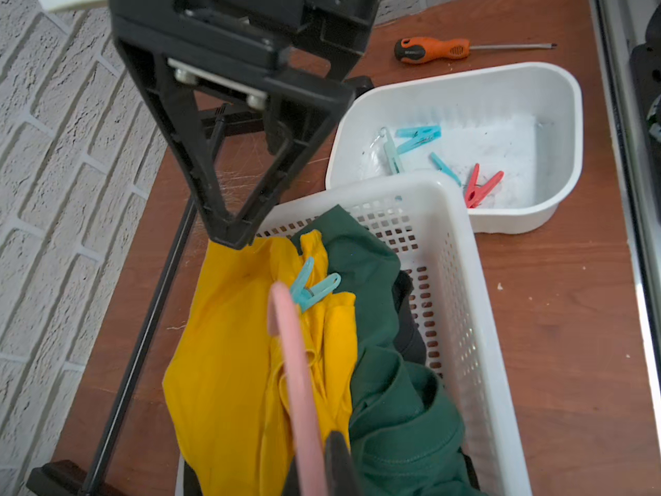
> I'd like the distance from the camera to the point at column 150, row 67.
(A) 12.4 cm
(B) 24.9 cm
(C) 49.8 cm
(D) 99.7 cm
A
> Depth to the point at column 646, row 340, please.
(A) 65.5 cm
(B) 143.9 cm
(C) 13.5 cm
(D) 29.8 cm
D
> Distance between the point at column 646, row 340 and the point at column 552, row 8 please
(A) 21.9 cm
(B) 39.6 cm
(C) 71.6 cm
B
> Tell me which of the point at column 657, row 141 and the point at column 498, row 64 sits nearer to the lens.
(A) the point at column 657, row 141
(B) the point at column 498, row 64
A
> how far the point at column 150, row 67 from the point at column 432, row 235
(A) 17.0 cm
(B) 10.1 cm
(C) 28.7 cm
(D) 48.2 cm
C
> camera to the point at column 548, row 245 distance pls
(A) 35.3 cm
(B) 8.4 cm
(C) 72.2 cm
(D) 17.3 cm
A
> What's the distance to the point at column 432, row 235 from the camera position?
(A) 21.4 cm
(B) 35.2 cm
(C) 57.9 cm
B
